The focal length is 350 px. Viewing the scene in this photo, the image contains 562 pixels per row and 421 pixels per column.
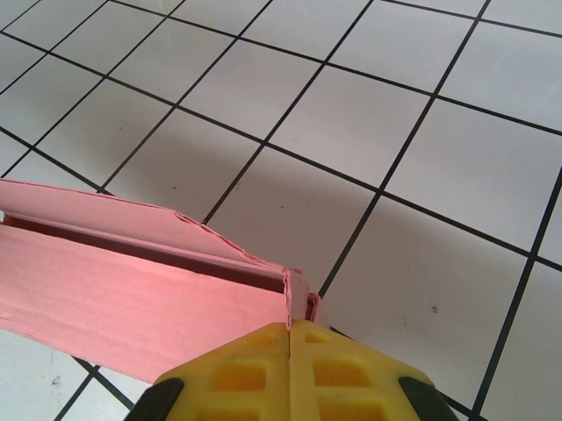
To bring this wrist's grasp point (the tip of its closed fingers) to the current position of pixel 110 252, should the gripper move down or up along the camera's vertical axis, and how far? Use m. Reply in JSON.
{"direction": "up", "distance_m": 0.021}

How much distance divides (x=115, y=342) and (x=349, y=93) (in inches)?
9.91

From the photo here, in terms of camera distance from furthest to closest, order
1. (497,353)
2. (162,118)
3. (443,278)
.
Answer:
(162,118) > (443,278) > (497,353)

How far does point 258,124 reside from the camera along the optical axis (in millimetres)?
291

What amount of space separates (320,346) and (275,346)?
1.0 cm

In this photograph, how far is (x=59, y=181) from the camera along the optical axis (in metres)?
0.297

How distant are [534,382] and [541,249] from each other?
78 millimetres

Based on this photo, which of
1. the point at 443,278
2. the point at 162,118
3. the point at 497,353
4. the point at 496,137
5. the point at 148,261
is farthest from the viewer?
the point at 162,118

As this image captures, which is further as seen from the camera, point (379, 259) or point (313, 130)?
point (313, 130)

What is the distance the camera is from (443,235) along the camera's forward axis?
22.4 centimetres

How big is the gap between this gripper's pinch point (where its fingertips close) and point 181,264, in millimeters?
48

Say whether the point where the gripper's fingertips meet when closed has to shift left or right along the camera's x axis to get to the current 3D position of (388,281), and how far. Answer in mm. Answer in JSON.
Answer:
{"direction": "right", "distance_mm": 65}

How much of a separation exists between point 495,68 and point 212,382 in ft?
1.052

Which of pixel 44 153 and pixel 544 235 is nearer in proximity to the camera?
pixel 544 235

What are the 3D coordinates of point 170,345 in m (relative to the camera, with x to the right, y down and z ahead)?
(-0.038, 0.045, 0.120)

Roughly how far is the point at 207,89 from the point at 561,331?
31.5 cm

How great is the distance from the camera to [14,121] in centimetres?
34.4

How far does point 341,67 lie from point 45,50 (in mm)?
339

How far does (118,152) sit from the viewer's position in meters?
0.302

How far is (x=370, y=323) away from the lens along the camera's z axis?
207 mm

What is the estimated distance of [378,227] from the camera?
0.765 ft

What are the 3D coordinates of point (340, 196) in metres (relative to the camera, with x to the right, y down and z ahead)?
(0.043, -0.013, 0.248)

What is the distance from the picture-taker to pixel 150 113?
0.318 m

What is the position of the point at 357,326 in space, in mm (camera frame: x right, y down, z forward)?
(46, 67, 207)

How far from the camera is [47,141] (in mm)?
323

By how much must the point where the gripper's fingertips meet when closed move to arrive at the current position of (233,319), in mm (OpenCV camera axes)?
(-18, 0, 20)

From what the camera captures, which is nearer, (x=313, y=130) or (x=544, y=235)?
(x=544, y=235)
